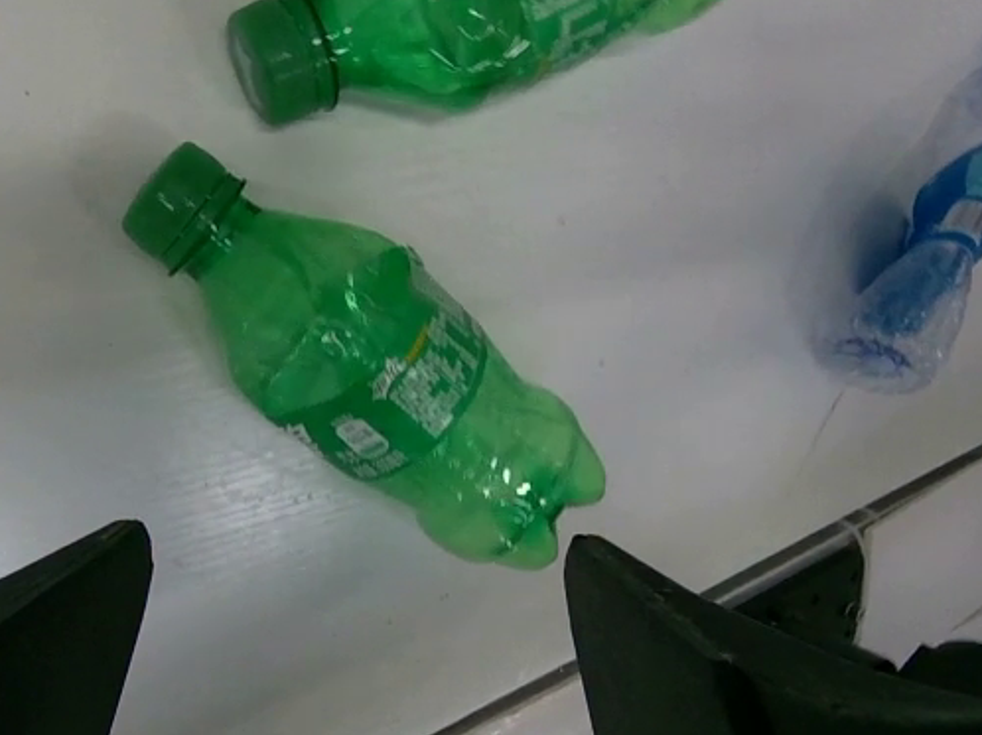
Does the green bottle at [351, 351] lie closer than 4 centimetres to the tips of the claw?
no
